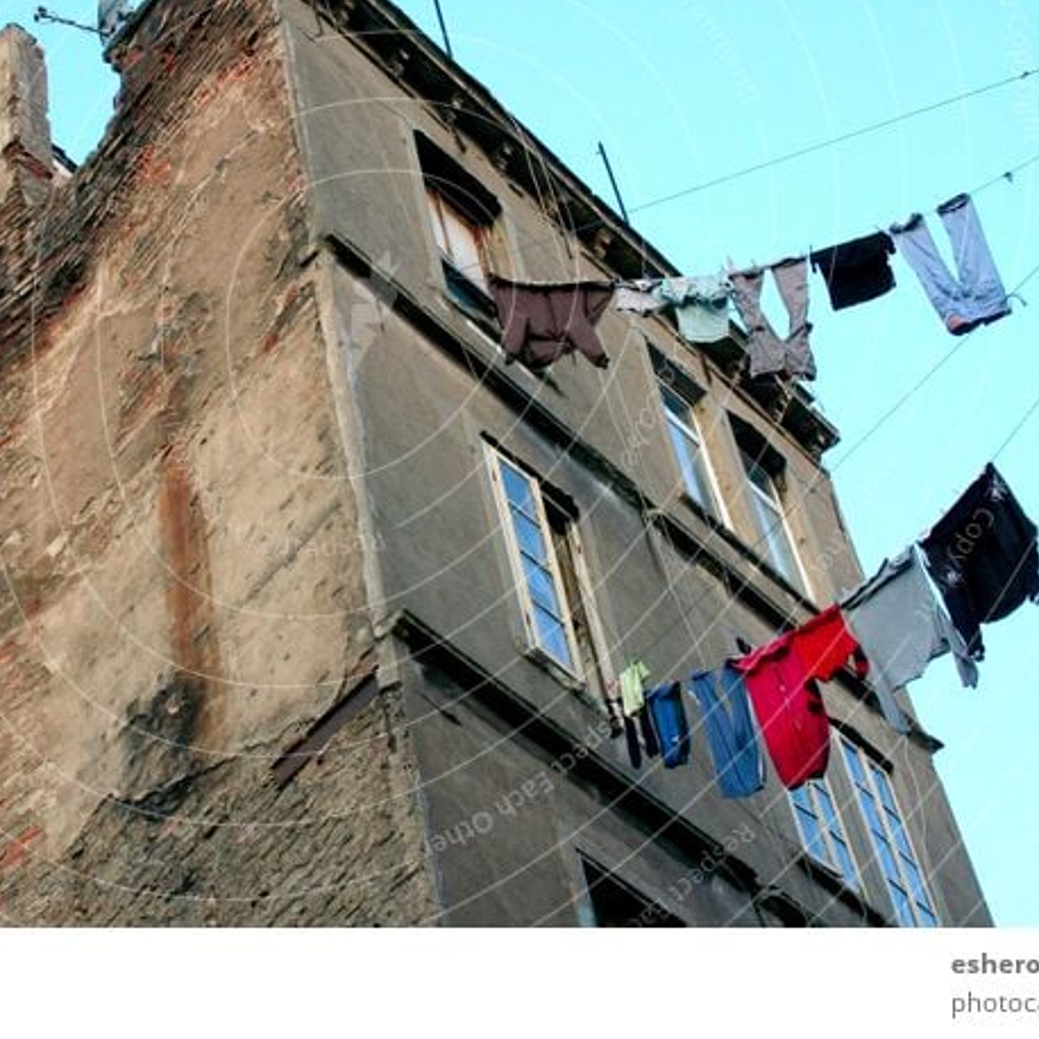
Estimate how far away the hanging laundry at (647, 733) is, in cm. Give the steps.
Endpoints: (642, 705), (654, 758)
True span ≈ 36.2 cm
Span in pixels = √((654 − 642)² + (758 − 705)²) = 54 px
Focal length ≈ 2290 px
Depth = focal length × true span ÷ span in pixels = 2290 × 36.2 ÷ 54 = 1535.1 cm
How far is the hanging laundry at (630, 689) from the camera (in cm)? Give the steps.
Endpoints: (634, 661), (629, 717)
True span ≈ 36.9 cm
Span in pixels = √((634 − 629)² + (717 − 661)²) = 56 px
Depth = focal length × true span ÷ span in pixels = 2290 × 36.9 ÷ 56 = 1508.9 cm
